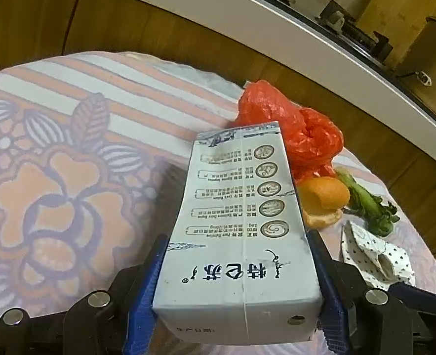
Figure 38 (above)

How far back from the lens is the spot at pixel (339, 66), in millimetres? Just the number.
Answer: 336
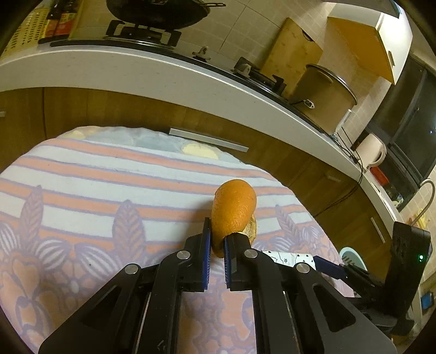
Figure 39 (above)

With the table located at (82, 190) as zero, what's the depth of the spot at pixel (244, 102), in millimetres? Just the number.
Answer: 104
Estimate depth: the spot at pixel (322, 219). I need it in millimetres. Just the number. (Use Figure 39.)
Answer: 730
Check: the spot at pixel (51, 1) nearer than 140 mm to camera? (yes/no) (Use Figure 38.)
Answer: No.
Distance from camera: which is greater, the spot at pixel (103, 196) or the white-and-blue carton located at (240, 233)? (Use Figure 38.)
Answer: spot at pixel (103, 196)
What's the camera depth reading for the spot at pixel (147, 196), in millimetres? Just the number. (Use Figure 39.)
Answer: 151
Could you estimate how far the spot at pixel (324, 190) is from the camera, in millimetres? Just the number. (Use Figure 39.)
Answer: 573
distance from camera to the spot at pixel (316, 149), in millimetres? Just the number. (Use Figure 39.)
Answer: 345
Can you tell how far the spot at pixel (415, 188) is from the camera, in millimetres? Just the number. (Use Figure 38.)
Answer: 529
